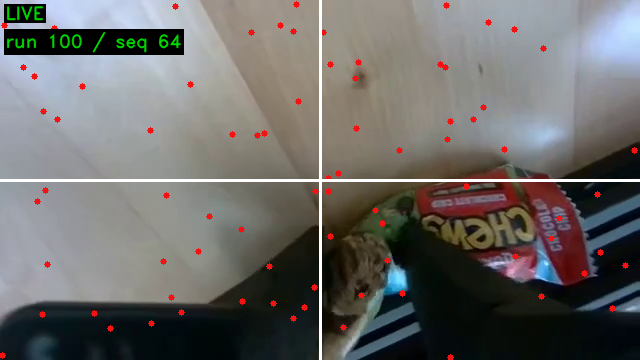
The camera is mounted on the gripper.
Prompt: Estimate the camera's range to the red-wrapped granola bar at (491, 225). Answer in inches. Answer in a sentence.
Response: The red-wrapped granola bar at (491, 225) appears at a camera distance of 3.7 inches.

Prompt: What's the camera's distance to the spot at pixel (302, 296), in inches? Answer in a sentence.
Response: The scene depth at the spot at pixel (302, 296) is 2.8 inches.

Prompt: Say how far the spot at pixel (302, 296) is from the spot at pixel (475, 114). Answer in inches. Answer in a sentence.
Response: In the real scene, the spot at pixel (302, 296) and the spot at pixel (475, 114) are separated by 3.2 inches, point to point.

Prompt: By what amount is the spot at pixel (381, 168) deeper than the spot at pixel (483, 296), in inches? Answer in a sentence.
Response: The additional distance from the camera to the spot at pixel (381, 168), beyond the spot at pixel (483, 296), is 1.8 inches.

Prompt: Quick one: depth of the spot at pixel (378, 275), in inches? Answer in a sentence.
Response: Relative to the camera, the spot at pixel (378, 275) sits at a depth of 3.6 inches.

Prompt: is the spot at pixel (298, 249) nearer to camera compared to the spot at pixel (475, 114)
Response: Yes.

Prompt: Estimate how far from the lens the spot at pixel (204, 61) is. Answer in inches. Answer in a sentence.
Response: The spot at pixel (204, 61) sits 3.2 inches from the camera.

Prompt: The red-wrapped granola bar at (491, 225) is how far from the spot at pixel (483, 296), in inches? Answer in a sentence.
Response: The red-wrapped granola bar at (491, 225) lies at a distance from the spot at pixel (483, 296) of about 1.6 inches.

